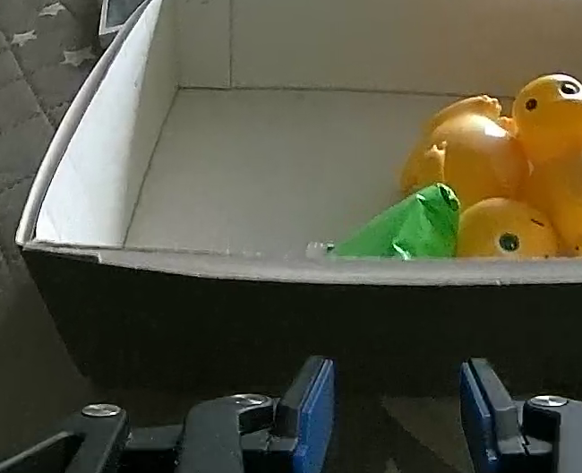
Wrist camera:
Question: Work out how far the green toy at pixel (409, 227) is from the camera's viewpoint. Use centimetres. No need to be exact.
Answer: 20 cm.

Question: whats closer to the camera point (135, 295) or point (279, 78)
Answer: Point (135, 295).

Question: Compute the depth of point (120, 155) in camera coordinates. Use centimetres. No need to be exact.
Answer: 27 cm.

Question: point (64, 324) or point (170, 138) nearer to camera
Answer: Point (64, 324).

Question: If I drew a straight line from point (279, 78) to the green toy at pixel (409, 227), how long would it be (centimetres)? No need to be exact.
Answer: 18 cm.

